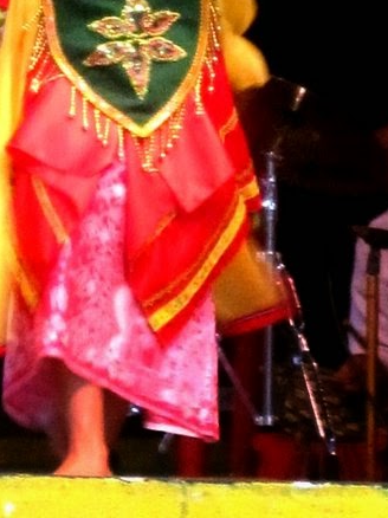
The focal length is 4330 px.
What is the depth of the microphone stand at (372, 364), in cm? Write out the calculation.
Edges: (372, 248), (371, 481)
Actual size ≈ 39.4 cm
Size in the image = √((372 − 371)² + (481 − 248)²) = 233 px
Depth = focal length × actual size / size in the image = 4330 × 39.4 / 233 = 732.2 cm
